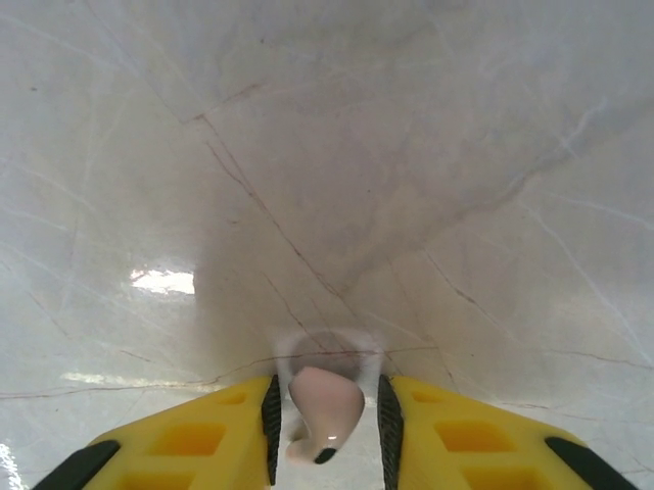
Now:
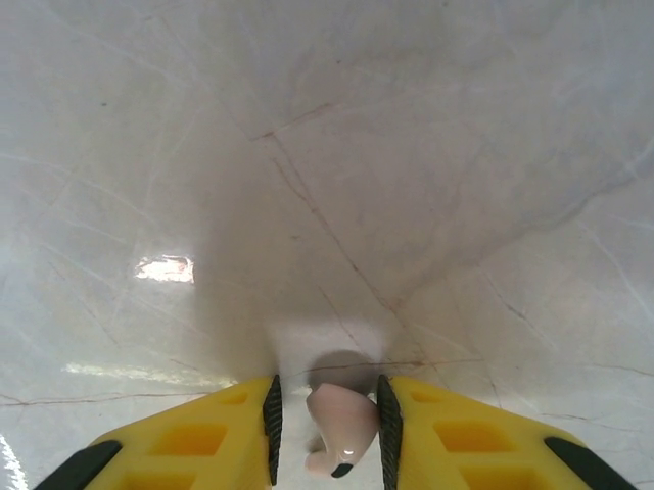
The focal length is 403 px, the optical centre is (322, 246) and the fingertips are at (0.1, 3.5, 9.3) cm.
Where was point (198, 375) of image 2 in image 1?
[152, 367]
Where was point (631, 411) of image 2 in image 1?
[593, 399]
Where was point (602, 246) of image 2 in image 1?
[546, 226]
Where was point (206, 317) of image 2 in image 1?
[155, 307]
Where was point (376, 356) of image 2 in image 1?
[328, 345]
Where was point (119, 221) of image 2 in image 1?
[59, 208]
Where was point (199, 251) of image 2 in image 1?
[142, 238]
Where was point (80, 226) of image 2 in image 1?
[21, 214]
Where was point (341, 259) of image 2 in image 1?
[283, 244]
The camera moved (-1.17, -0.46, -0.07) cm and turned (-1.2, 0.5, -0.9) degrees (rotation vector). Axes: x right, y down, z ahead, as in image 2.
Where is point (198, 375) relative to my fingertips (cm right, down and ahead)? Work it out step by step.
Same point in image 1: (152, 367)
Lens distortion: small
With the camera's turn undone = (152, 367) rotated by (1.2, -0.5, 0.9) degrees = (147, 356)
Parallax in x = 147 - 198 = -51 px
Pixels from centre = 147 - 322 = -175 px
Depth = (focal length * move right - pixels from centre * move ahead) / parallax = (403 * (-1.17) - (-175) * (-0.07)) / (-51) = (-471.51 - 12.25) / (-51) = -483.76 / (-51) = 9.5 cm
Right of the camera = (x - centre x) * depth / focal length = (198 - 322) * 9.5 / 403 = -2.9 cm
Down from the camera = (y - centre y) * depth / focal length = (375 - 246) * 9.5 / 403 = 3.0 cm
Offset = (right, down, depth) - fingertips = (-2.9, 3.0, 9.5) - (0.1, 3.5, 9.3) = (-3.0, -0.5, 0.2) cm
Would the fingertips close on that exact spot? maybe
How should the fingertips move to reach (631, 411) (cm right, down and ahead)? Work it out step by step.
Same point in image 1: (593, 399)
Lens distortion: small
With the camera's turn undone = (593, 399) rotated by (1.2, -0.5, 0.9) degrees = (584, 393)
Parallax in x = 584 - 631 = -47 px
Pixels from centre = 584 - 322 = 262 px
Depth = (focal length * move right - pixels from centre * move ahead) / parallax = (403 * (-1.17) - 262 * (-0.07)) / (-47) = (-471.51 - (-18.34)) / (-47) = -453.17 / (-47) = 9.6 cm
Right of the camera = (x - centre x) * depth / focal length = (631 - 322) * 9.6 / 403 = 7.4 cm
Down from the camera = (y - centre y) * depth / focal length = (411 - 246) * 9.6 / 403 = 3.9 cm
Offset = (right, down, depth) - fingertips = (7.4, 3.9, 9.6) - (0.1, 3.5, 9.3) = (7.3, 0.4, 0.3) cm
Would the fingertips close on that exact spot? no
